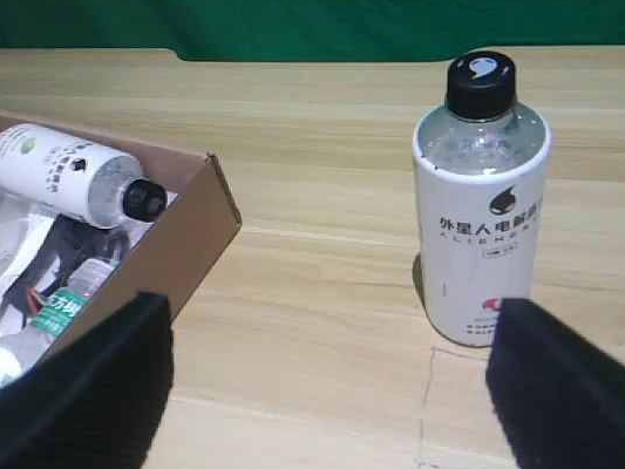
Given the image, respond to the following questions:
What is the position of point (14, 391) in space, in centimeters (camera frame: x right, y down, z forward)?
(-4.1, 2.1, 8.3)

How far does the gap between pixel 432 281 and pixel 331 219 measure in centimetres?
14.4

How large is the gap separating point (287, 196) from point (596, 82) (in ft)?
0.970

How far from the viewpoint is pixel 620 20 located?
0.685m

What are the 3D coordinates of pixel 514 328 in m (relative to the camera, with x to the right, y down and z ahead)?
(0.038, 0.018, 0.109)

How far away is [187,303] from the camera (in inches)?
17.27

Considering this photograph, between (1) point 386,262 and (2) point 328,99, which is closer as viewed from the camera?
(1) point 386,262

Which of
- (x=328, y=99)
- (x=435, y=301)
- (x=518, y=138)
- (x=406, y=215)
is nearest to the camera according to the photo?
(x=518, y=138)

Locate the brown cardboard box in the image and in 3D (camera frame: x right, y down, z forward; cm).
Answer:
(184, 237), at (-9.1, 0.2, 41.5)

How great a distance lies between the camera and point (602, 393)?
8.2 centimetres

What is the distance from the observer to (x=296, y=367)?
384mm

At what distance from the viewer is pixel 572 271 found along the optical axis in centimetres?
38.8

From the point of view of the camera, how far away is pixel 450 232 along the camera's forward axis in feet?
0.948

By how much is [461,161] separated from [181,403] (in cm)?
24.4

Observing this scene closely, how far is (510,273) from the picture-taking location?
1.019ft

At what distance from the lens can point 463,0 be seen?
0.731 meters

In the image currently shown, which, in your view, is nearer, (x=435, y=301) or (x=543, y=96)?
(x=435, y=301)

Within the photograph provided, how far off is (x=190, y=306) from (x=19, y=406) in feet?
1.192
